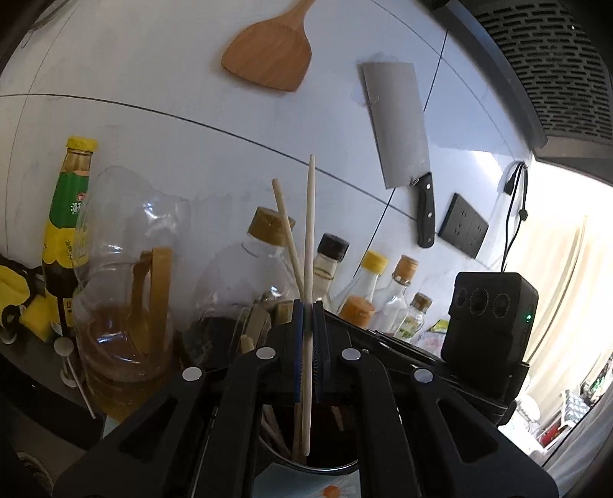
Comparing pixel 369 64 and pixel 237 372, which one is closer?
pixel 237 372

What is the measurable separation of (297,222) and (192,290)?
16.0 centimetres

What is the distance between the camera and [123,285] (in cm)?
16.6

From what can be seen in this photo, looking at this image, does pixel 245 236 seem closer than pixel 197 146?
No

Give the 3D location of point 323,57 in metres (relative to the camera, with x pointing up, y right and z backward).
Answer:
(0.234, 0.022, -0.218)

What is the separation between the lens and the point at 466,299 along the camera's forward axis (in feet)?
0.52

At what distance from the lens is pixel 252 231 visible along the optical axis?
0.591ft

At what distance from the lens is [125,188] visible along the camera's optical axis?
0.20 meters

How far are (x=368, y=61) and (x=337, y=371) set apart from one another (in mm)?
340

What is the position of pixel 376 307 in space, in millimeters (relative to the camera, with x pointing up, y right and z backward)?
(-83, 101, -323)

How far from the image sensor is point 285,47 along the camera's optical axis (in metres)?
0.20

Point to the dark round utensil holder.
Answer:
[318,466]

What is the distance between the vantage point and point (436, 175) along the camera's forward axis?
1.087 ft

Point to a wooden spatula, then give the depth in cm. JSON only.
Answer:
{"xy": [268, 61], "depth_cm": 19.8}

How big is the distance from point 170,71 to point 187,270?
0.24 meters

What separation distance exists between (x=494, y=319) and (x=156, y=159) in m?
0.34

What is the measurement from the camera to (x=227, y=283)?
6.77 inches

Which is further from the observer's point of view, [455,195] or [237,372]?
[455,195]

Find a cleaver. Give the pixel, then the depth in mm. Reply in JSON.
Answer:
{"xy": [399, 130], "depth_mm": 274}

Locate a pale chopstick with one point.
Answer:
(308, 230)

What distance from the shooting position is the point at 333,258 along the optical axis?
0.829ft
